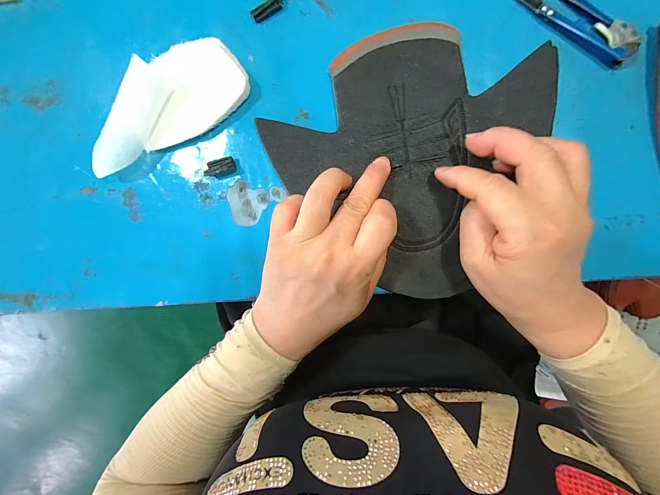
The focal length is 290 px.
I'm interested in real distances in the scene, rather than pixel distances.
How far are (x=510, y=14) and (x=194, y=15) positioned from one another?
0.758ft

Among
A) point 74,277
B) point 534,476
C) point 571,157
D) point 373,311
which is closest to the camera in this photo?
point 534,476

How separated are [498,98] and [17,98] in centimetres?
38.3

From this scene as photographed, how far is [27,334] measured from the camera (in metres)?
1.210

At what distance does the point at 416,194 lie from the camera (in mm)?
219

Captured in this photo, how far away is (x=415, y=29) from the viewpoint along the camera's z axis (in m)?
0.207

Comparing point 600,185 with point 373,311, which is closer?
point 600,185

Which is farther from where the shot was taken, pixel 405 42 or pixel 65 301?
pixel 65 301

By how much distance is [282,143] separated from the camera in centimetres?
22.0

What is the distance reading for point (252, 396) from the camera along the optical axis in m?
0.217

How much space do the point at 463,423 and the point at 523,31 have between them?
26.1cm

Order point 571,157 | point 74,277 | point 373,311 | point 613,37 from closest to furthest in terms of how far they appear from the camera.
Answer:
point 571,157 → point 613,37 → point 74,277 → point 373,311

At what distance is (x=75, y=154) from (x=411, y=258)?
0.972ft

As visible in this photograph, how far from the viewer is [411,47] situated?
0.675ft

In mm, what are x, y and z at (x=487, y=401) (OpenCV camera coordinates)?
(95, 93, 175)

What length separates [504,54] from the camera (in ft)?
0.675

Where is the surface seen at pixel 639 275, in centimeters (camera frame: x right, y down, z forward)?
(23.8, 2.1, 22.2)

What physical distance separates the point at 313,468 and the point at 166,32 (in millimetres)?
313

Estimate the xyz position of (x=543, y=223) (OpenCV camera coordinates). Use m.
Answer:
(0.115, -0.013, 0.155)

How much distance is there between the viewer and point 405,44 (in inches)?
8.12

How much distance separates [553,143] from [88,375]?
1983mm

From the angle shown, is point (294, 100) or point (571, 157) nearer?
point (571, 157)

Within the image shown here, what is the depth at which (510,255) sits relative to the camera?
0.166 m
